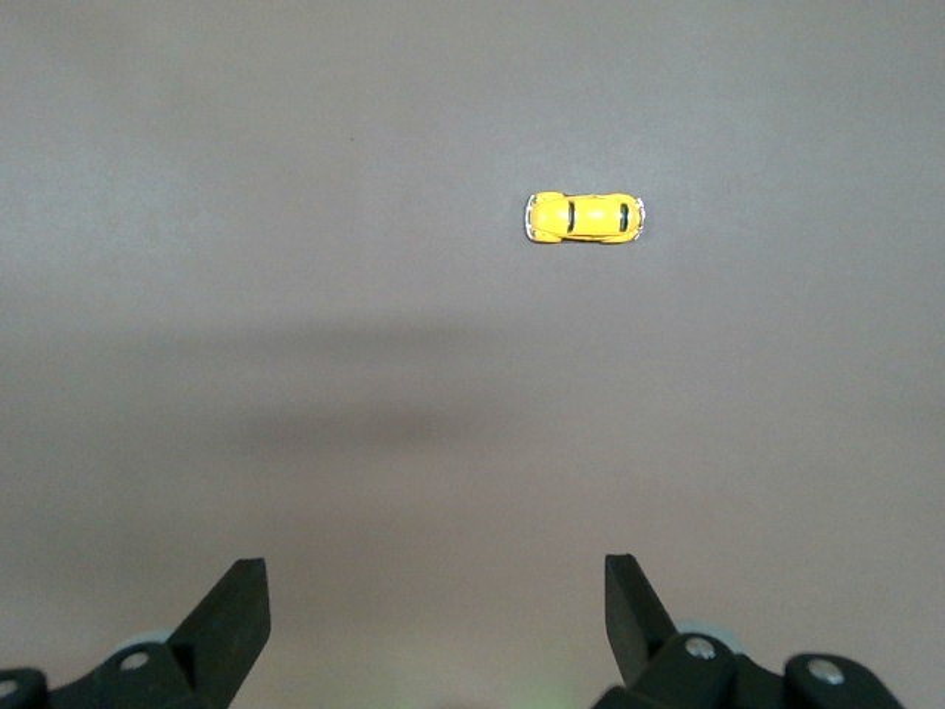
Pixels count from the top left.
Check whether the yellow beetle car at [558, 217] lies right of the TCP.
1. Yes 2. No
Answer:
1
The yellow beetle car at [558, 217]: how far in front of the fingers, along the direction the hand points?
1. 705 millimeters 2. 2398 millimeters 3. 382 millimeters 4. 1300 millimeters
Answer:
3
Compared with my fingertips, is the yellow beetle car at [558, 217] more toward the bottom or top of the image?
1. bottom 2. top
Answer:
2
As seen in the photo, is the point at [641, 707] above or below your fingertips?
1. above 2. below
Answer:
2
